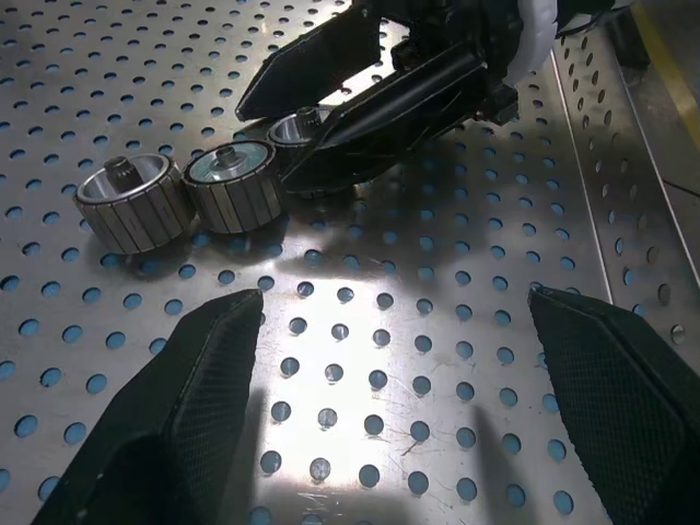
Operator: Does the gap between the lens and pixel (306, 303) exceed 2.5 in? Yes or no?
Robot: Yes
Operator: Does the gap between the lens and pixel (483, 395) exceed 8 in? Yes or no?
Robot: No
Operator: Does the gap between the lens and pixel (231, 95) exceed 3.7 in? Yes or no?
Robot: Yes
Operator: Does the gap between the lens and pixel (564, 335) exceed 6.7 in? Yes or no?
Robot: No
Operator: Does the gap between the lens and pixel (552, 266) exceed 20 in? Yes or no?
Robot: No
